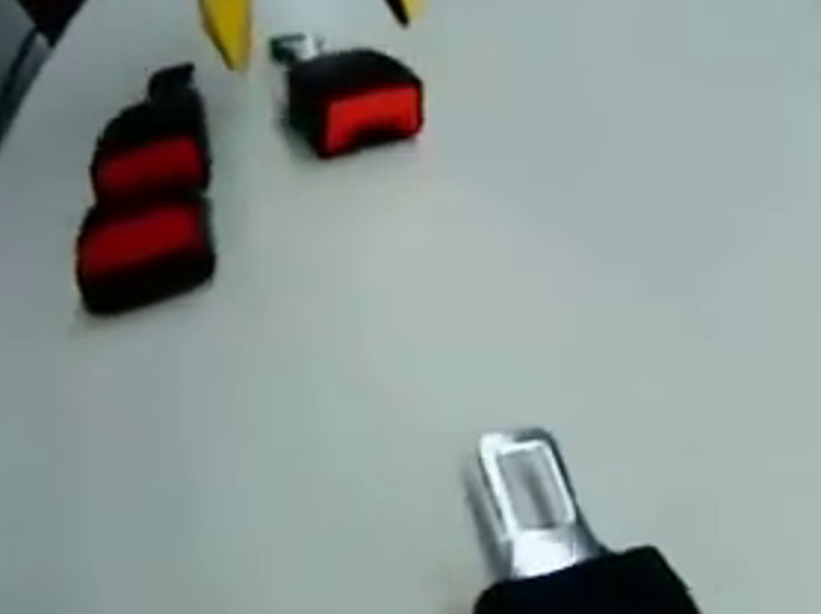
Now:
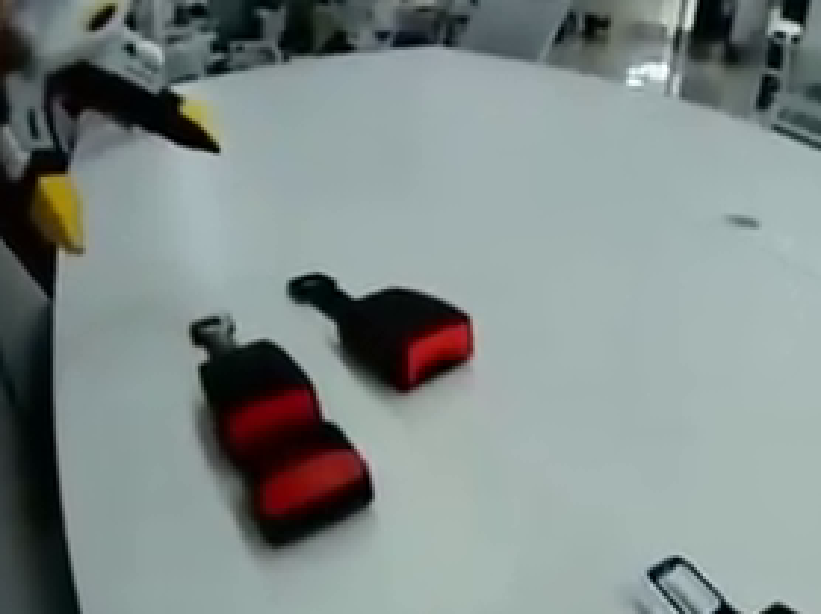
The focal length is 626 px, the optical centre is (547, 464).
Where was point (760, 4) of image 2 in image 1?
out of view
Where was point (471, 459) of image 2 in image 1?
[356, 247]
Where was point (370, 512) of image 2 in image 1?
[202, 294]
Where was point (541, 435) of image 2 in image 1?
[458, 236]
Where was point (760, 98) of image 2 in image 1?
out of view
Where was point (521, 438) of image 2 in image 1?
[431, 234]
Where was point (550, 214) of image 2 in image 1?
[613, 21]
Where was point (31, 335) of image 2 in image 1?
[14, 80]
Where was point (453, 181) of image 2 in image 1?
out of view
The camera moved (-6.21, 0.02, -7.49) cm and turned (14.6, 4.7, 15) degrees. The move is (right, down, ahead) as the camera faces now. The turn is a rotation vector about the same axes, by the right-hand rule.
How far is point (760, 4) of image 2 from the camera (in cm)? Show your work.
Same point in image 1: out of view, so can't triangulate
Depth by eye ≈ 435.3 cm
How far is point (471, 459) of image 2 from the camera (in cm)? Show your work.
Same point in image 1: (356, 247)
Lens distortion: too large to triangulate
Depth by eye ≈ 28.8 cm
